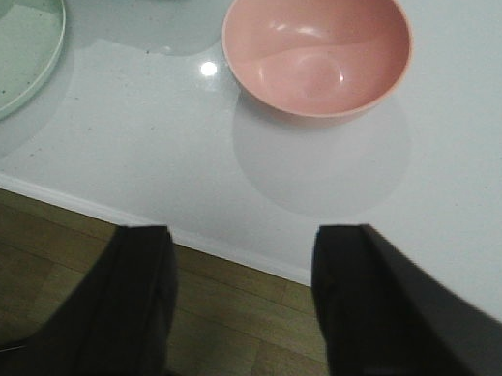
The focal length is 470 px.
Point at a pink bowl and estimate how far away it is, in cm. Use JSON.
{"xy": [316, 37], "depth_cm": 38.8}
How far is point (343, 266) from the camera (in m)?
0.10
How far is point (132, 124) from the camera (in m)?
0.37
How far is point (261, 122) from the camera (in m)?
0.38
